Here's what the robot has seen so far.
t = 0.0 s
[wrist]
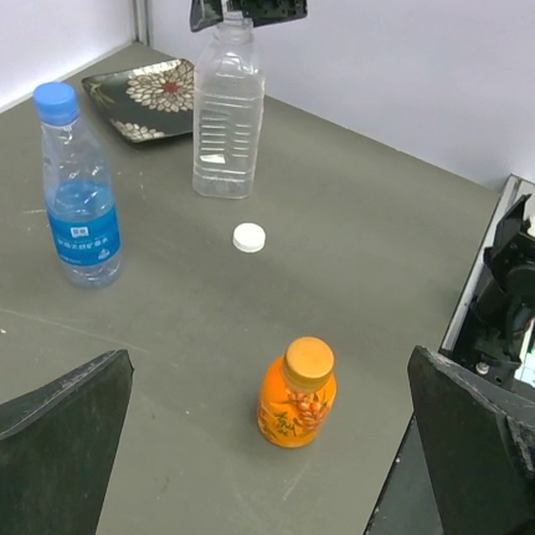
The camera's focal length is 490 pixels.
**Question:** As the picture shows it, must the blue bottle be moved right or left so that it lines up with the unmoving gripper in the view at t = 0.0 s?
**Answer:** Right

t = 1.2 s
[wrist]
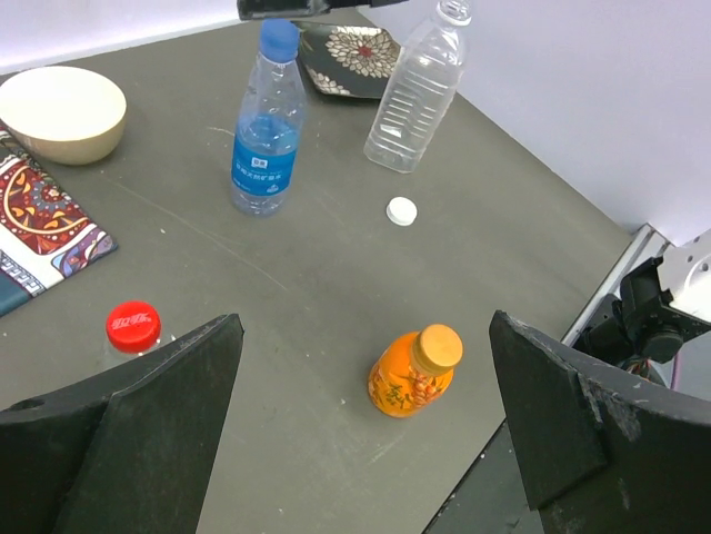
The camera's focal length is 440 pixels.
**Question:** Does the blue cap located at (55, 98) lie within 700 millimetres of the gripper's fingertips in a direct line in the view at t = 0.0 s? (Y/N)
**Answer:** Y

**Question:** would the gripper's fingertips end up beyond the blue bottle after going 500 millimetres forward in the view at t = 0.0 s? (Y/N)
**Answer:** Y

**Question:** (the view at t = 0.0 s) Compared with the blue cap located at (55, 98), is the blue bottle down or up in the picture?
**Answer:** Down

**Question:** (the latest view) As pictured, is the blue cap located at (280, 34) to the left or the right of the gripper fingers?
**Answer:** Left

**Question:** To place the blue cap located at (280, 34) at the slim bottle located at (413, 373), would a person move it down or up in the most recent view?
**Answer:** Down

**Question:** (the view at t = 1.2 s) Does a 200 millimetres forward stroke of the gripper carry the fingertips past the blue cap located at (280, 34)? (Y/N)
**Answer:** N

